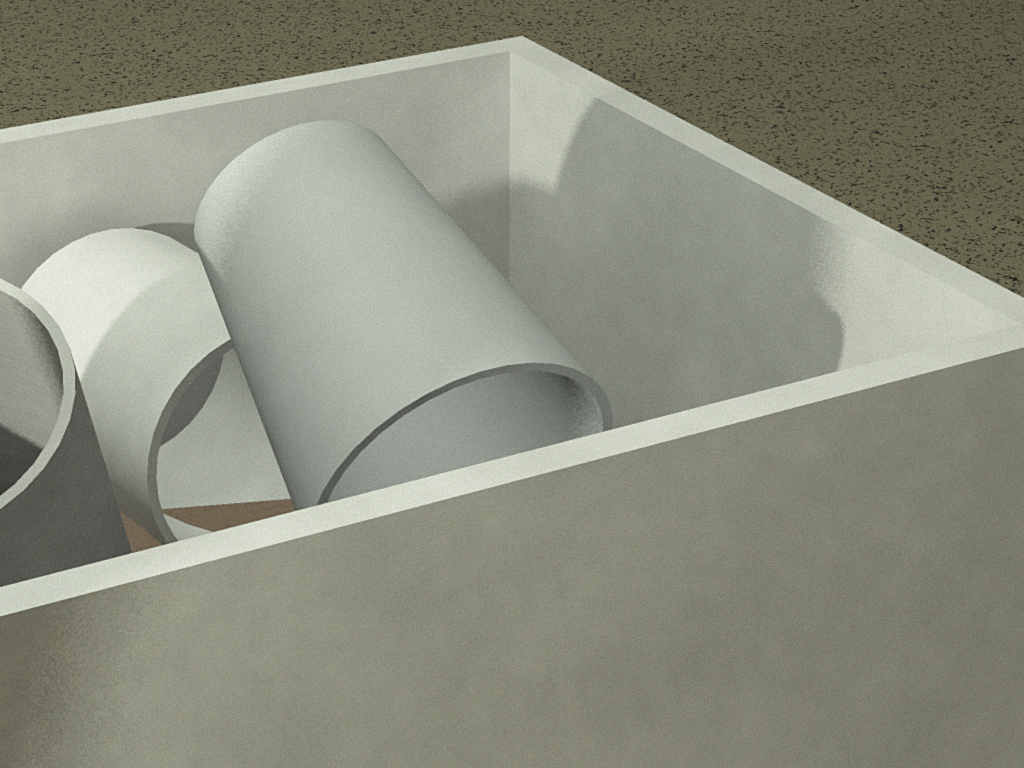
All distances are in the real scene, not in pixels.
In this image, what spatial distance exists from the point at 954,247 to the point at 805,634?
682mm

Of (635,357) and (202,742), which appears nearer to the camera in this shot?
(202,742)

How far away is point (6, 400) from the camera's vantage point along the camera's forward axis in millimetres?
770

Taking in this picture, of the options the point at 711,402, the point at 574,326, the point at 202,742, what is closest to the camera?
the point at 202,742

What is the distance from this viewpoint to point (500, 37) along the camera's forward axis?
1713 mm

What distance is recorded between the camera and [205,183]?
942mm

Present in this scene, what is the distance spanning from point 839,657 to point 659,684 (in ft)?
0.19

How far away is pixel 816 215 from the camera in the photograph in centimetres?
84.3

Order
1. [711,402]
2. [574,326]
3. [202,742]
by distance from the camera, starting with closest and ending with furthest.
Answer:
[202,742], [711,402], [574,326]

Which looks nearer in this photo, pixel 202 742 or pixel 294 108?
pixel 202 742

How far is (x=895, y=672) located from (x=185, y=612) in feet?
0.73

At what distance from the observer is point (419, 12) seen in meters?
1.76

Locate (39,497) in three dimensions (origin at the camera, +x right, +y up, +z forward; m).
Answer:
(-0.116, -0.028, 0.694)

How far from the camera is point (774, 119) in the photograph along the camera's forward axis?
157.9 centimetres

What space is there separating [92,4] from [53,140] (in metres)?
0.89

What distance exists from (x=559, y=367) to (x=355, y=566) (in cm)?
9.4

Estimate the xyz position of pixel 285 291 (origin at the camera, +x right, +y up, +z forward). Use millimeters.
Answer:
(-61, 25, 755)

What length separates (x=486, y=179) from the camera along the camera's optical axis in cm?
99.9

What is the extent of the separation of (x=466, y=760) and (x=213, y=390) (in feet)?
0.90

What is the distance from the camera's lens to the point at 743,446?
0.72 meters

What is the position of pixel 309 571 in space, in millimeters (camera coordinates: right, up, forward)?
(-47, -44, 661)

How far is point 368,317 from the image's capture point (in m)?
0.74
